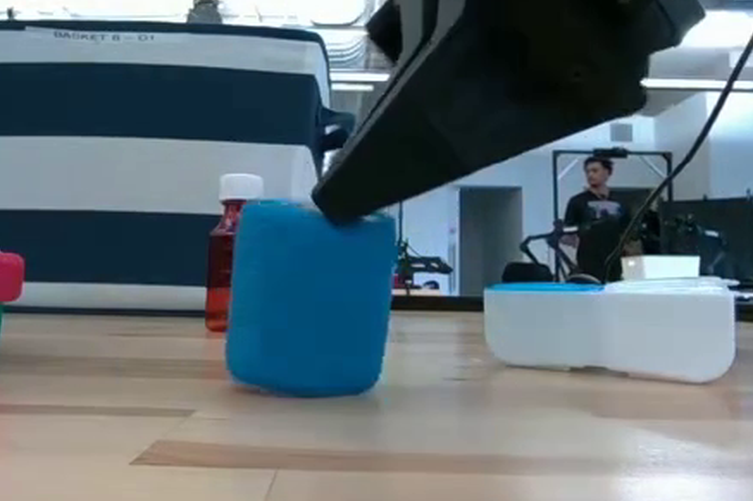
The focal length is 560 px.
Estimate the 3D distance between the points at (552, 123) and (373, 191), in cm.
4.9
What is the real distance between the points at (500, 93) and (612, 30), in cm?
2.9
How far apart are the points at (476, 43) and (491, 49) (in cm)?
0.6
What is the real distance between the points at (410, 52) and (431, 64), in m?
0.029
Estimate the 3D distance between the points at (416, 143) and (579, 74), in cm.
4.3
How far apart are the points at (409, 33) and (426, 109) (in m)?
0.041
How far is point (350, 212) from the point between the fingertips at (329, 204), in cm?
0.7
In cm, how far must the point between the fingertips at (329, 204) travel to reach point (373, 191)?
1.3
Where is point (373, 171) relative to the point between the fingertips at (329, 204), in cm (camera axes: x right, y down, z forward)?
1.2, -0.8, -0.7
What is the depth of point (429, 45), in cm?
14.9
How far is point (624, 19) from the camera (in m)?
0.128
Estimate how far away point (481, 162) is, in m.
0.148
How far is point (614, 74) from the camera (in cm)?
13.0
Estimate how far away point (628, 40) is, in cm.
13.2
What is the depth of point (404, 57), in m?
0.173
